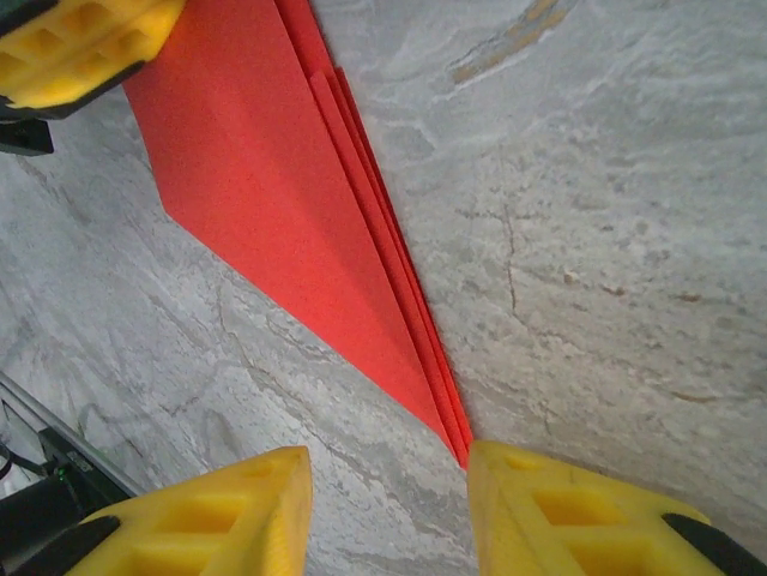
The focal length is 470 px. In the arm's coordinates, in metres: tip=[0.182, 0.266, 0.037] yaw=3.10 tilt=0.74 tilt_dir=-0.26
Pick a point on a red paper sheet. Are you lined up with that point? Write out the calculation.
Red paper sheet: at (270, 174)
Where the gripper would land if lowered vertically: (450, 420)
Error right in the image ≈ -0.057 m
Error up in the image ≈ 0.054 m
Image right, in the arm's axes = (cos(yaw), sin(yaw)) = (cos(3.10), sin(3.10)) = (-0.999, 0.042)
Image up, in the arm's axes = (-sin(yaw), cos(yaw)) = (-0.042, -0.999)
Move = error right × image right + error up × image up = -0.057 × (-0.999, 0.042) + 0.054 × (-0.042, -0.999) = (0.055, -0.056) m
Target = tip + move = (0.182, 0.266) + (0.055, -0.056) = (0.237, 0.210) m
Distance to move = √(0.055² + (-0.056)²) = 0.078 m
Lined up (within 0.02 m)? 0.078 ≥ 0.02, so no
